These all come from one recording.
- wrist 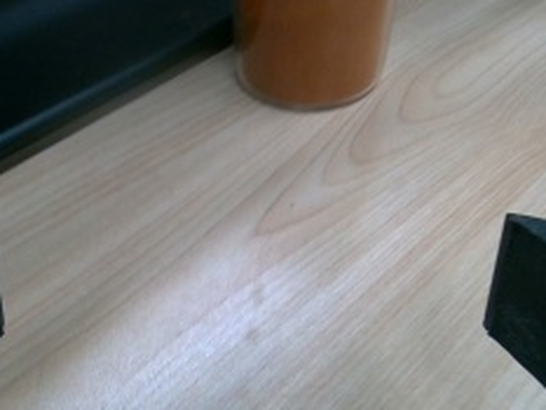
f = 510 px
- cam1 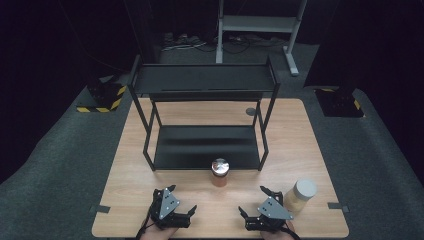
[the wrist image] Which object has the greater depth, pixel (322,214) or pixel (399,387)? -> pixel (322,214)
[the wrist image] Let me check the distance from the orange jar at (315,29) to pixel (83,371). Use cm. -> 18
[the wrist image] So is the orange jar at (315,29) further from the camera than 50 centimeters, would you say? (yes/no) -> no
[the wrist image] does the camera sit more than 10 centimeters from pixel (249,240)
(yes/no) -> yes
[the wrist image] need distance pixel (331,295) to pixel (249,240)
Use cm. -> 4
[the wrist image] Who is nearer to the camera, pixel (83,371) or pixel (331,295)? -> pixel (83,371)
